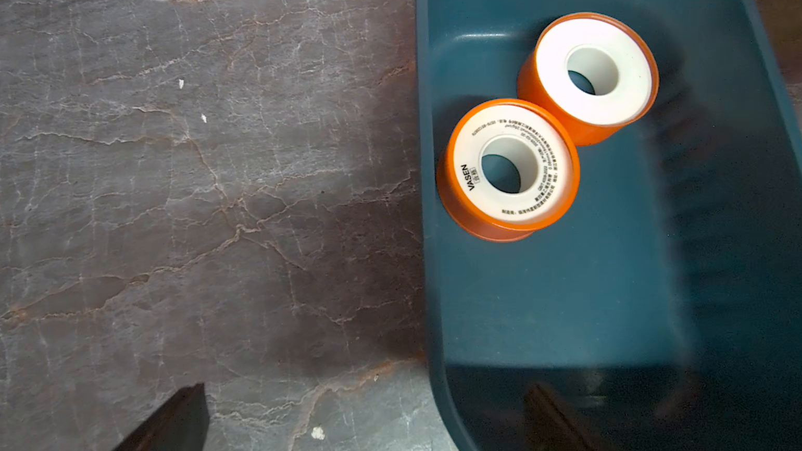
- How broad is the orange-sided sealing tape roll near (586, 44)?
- 69 millimeters.
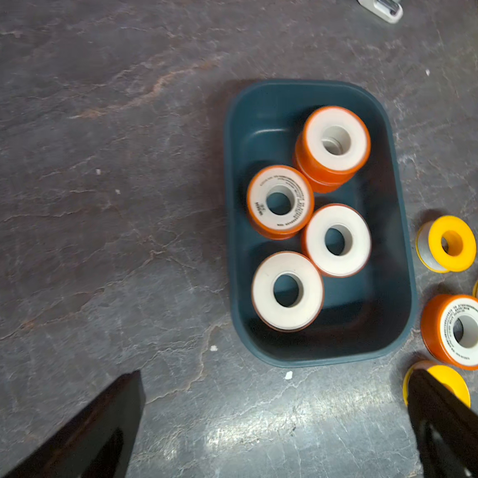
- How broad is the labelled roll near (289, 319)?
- 70 millimeters.
